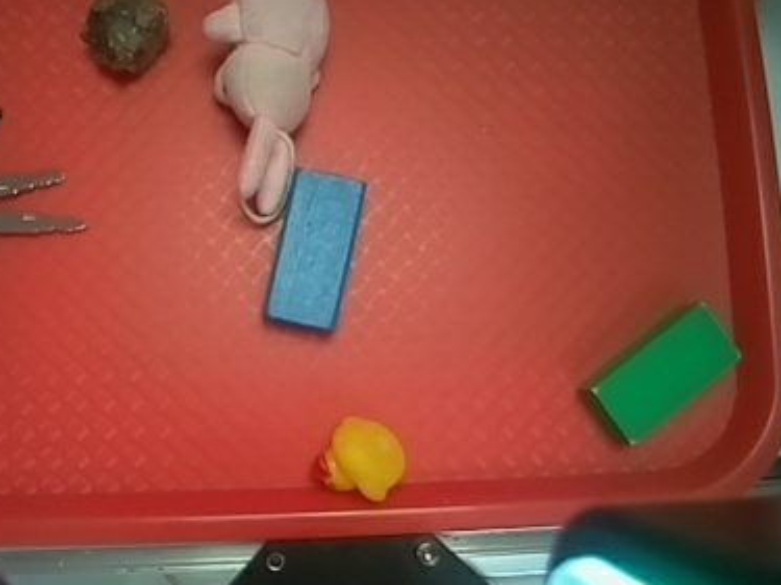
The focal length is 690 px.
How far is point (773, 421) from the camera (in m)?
0.269
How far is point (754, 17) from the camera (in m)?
0.280
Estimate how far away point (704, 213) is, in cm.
29.0
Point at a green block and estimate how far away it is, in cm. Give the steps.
Position in the image: (663, 373)
Edges: (601, 423), (722, 325)
Size in the image = sqrt((722 - 601)^2 + (423 - 325)^2) = 156 px
True size ≈ 6.5 cm
Distance = focal length * true size / size in the image = 690 * 6.5 / 156 = 28.8 cm
